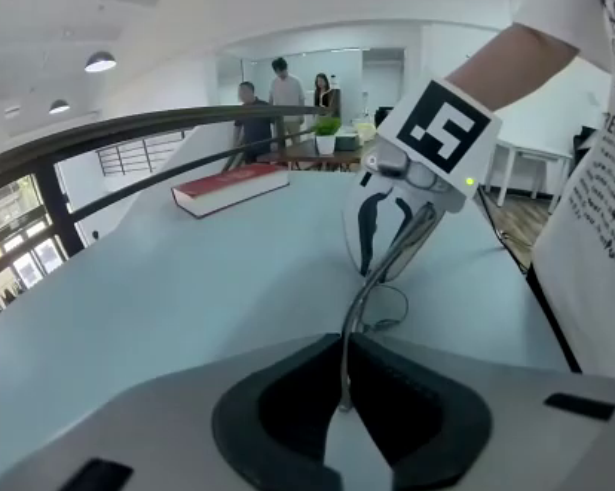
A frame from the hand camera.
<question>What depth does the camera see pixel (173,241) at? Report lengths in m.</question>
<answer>approx. 0.408 m</answer>
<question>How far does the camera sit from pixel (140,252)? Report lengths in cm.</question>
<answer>approx. 38.3 cm</answer>
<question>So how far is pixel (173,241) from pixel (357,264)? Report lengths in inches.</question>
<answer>approx. 14.0 in</answer>
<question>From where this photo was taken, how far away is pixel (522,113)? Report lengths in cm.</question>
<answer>approx. 204.6 cm</answer>
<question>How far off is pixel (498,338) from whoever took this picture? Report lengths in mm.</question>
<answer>approx. 164 mm</answer>
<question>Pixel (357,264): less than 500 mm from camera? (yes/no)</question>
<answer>yes</answer>
